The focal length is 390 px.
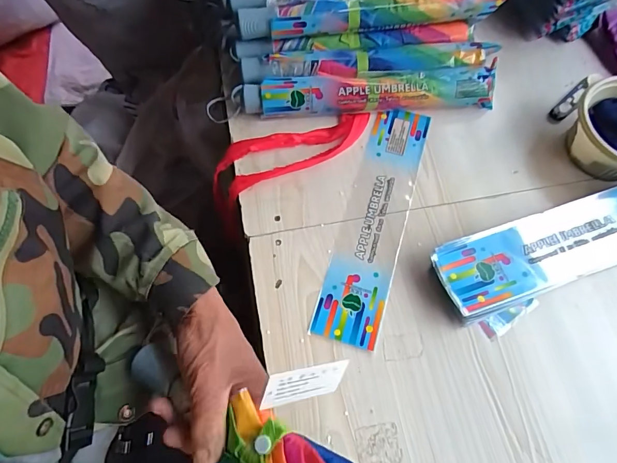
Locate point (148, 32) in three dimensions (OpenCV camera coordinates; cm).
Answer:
(-35.1, -43.8, 86.4)

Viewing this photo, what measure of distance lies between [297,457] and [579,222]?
16.58 inches

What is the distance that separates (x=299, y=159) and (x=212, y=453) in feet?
1.154

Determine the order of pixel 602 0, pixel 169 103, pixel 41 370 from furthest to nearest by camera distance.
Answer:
pixel 169 103 → pixel 602 0 → pixel 41 370

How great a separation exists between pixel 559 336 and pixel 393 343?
19.0cm

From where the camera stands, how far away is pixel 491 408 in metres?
0.420

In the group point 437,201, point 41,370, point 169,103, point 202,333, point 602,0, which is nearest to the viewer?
point 41,370

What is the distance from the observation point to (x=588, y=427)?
41.1cm

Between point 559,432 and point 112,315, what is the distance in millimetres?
477

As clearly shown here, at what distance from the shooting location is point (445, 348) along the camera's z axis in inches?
17.34

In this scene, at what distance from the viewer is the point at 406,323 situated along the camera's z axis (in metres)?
0.449

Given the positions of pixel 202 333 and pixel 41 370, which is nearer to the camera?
pixel 41 370

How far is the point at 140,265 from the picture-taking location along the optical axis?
359 mm

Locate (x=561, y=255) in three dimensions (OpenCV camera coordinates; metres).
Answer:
(0.294, 0.028, 0.457)

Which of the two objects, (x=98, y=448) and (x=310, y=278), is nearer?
(x=98, y=448)

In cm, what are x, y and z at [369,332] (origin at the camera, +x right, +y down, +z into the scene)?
(6.9, 11.4, 44.4)

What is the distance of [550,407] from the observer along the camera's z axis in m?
0.422

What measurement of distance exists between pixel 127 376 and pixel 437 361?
1.059 ft

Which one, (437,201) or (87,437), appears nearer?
(87,437)

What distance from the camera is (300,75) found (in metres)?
0.532

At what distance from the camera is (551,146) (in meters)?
0.547

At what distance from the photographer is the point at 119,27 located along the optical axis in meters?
0.860

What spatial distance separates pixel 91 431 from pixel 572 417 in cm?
47.8
